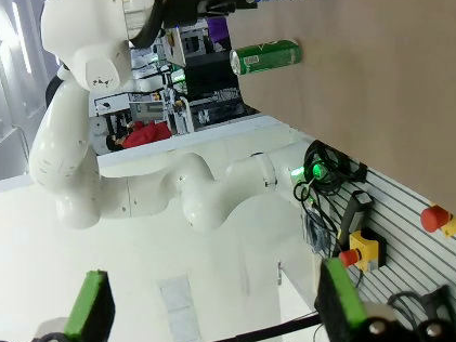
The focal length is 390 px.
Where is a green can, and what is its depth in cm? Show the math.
Pixel: (256, 58)
Opposite edges: (263, 43), (268, 70)
Size in the image = √((268 - 263)² + (70 - 43)²) = 27 px
Physical size ≈ 5.2 cm
Depth = focal length × physical size / size in the image = 390 × 5.2 / 27 = 75.1 cm
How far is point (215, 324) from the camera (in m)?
2.377
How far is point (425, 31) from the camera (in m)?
0.386
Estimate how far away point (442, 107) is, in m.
0.391
